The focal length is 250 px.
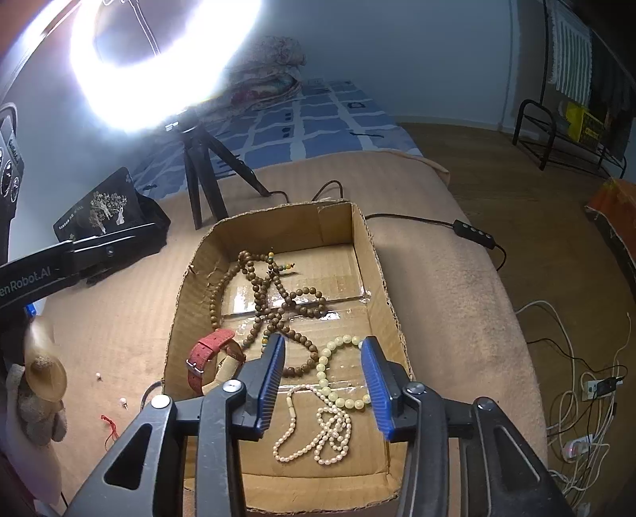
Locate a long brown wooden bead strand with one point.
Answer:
(278, 302)

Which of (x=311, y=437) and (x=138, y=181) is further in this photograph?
(x=138, y=181)

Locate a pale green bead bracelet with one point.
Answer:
[332,374]

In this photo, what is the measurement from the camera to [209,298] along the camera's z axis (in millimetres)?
242

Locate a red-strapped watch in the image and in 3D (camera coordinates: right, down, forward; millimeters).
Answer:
(209, 350), at (-85, 57, 169)

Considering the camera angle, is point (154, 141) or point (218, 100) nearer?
point (218, 100)

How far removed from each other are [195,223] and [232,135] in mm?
486

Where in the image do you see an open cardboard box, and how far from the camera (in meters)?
(380, 275), 0.184 meters

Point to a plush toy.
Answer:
[40, 394]

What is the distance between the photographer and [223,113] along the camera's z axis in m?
0.792

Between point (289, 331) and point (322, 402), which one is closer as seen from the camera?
point (322, 402)

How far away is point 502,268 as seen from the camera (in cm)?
62.1

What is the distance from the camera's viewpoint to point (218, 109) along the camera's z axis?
2.539 feet

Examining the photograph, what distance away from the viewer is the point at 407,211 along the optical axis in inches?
12.38

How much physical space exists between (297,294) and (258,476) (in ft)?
0.578

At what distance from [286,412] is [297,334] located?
0.240ft

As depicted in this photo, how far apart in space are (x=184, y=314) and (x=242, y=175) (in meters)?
0.227

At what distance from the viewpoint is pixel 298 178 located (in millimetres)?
394

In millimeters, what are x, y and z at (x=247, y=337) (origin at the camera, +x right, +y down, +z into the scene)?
(-71, 60, 228)

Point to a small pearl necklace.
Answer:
[326,434]

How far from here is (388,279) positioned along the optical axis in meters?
0.255

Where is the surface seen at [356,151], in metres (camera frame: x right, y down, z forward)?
(0.072, -0.247, 0.436)

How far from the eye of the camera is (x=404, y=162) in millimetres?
396
